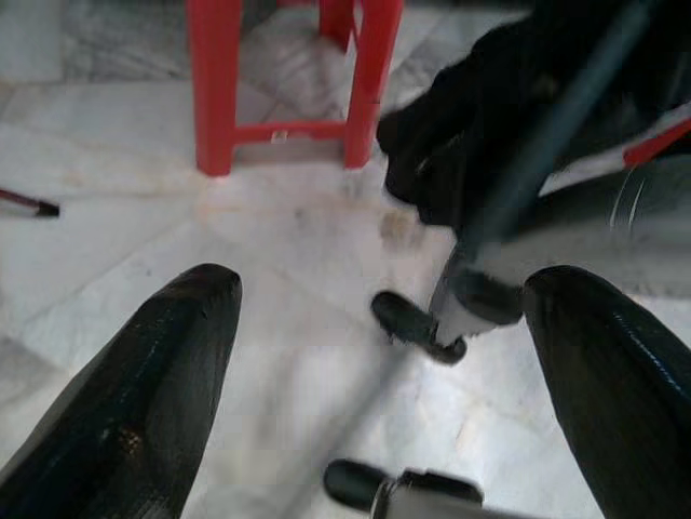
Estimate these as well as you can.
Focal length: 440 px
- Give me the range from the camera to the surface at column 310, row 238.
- 79.4 centimetres
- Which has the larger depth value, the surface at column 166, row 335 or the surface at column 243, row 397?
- The surface at column 243, row 397
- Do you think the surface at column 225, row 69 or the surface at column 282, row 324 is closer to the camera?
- The surface at column 225, row 69
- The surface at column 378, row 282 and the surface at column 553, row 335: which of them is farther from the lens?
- The surface at column 378, row 282
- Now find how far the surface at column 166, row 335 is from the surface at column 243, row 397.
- 65.4 centimetres
